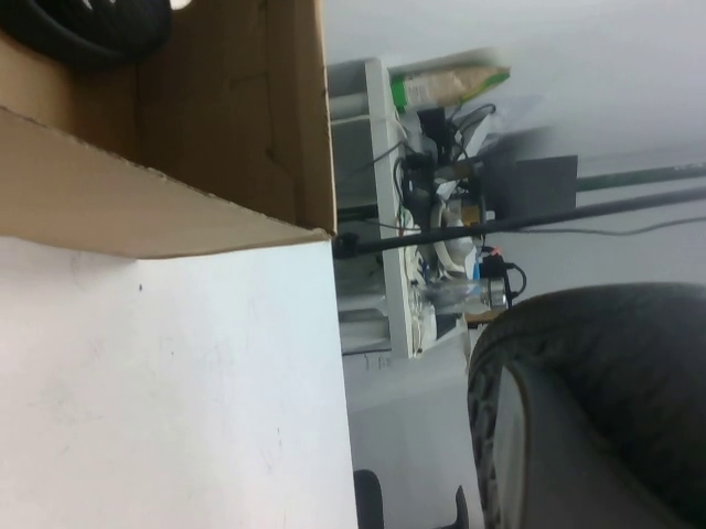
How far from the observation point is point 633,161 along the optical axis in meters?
2.200

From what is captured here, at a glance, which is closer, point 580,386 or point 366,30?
point 580,386

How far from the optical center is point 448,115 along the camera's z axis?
157.2cm

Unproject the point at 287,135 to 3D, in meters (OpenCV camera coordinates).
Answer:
(-0.033, -0.079, 0.364)

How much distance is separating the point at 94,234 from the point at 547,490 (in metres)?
0.272

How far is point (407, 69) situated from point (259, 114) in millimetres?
1008

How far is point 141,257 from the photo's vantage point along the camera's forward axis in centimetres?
38.6

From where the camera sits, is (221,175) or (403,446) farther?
(403,446)

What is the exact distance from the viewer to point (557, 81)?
1.437m

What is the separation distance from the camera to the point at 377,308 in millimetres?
2076

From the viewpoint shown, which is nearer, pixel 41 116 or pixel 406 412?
pixel 41 116

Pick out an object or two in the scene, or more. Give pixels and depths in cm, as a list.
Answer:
- box wall [221,132]: 37.6 cm

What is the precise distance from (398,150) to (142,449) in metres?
1.028

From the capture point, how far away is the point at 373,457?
2340mm

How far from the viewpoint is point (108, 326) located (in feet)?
1.221

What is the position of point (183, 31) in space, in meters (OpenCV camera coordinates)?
(-0.094, -0.141, 0.383)

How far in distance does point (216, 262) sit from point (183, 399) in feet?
0.365

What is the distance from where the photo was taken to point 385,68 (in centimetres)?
127.9
